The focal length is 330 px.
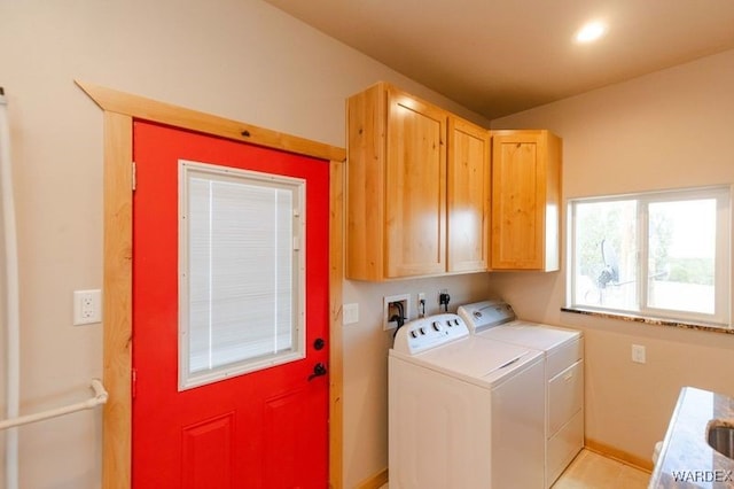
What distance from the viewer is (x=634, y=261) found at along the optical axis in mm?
2428

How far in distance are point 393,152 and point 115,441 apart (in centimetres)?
170

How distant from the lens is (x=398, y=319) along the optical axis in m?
2.22

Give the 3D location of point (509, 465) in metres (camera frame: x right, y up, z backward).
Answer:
(0.73, -1.13, -1.69)

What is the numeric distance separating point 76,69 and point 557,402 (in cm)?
295

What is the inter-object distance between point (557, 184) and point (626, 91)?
74cm

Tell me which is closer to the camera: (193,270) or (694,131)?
(193,270)

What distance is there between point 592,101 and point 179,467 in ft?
11.0

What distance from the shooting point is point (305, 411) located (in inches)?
68.2

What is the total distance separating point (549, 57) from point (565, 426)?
240 centimetres

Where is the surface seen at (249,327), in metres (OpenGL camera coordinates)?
(-0.55, -0.39, -1.55)

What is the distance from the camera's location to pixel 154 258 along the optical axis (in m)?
1.29

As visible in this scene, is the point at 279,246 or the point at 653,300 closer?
the point at 279,246

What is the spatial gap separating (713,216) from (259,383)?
288 cm

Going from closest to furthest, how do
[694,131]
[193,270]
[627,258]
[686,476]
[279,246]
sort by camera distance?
[686,476] < [193,270] < [279,246] < [694,131] < [627,258]

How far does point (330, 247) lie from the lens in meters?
1.84

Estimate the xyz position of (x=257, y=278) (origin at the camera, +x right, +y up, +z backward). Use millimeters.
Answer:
(-522, -161, -1571)

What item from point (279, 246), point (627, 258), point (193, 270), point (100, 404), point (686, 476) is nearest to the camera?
point (686, 476)

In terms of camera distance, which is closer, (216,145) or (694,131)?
(216,145)

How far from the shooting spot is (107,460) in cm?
118

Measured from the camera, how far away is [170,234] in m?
1.32

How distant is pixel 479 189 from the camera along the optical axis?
2.36 meters

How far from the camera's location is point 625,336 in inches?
92.4
